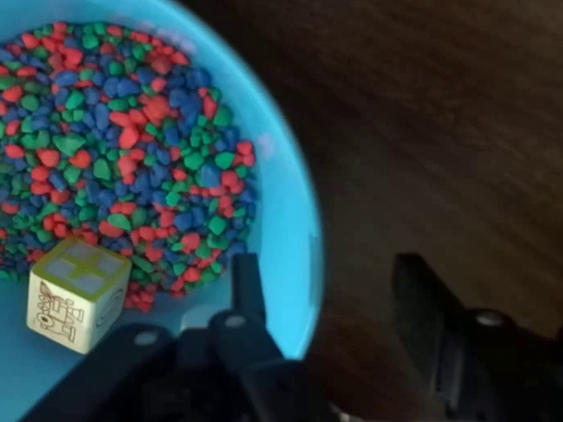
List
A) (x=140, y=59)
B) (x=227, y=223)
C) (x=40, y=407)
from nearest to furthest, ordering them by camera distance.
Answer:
(x=40, y=407) < (x=140, y=59) < (x=227, y=223)

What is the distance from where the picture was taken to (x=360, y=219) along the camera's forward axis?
23.4 cm

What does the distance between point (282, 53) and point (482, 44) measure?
2.55 inches

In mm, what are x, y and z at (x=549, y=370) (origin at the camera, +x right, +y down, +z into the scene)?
(45, 27, 108)

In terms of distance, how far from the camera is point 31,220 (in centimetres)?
23.3

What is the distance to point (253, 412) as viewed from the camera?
0.305ft

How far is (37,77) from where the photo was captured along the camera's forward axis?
208 millimetres

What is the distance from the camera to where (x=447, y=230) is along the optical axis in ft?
0.76

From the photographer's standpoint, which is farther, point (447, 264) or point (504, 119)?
point (447, 264)

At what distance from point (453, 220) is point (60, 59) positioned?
15.3 cm

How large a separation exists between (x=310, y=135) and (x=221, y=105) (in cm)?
3.5

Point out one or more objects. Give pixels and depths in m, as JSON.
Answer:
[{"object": "printed cube", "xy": [76, 294], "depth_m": 0.214}]

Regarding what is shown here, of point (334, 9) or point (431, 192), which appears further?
point (431, 192)

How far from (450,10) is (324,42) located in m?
0.04

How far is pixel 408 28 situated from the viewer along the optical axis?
202 millimetres

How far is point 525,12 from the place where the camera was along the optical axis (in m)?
0.20

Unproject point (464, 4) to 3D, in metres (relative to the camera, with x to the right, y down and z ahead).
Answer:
(0.057, -0.065, 0.197)

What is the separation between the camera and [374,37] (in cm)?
20.5
